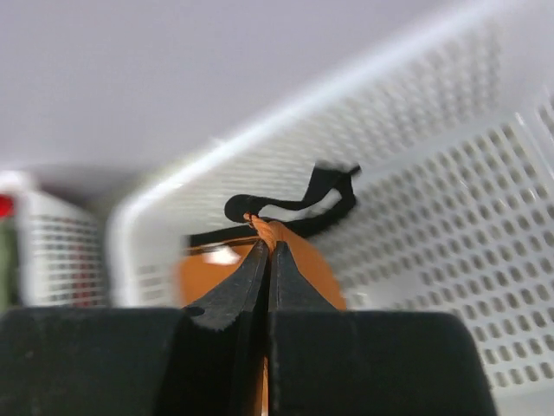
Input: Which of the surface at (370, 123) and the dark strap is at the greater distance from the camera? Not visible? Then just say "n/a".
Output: The dark strap
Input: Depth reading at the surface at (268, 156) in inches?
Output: Around 9.2 in
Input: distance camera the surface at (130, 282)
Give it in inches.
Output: Around 10.2 in
